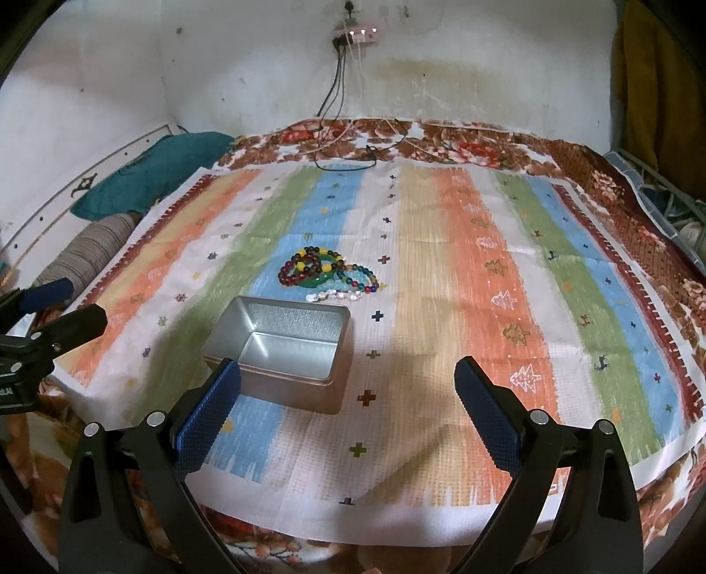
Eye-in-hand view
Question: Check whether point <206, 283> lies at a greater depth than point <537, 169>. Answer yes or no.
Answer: no

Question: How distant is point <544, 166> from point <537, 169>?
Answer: 4.6 centimeters

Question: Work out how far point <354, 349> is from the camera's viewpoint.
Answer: 31.4 centimeters

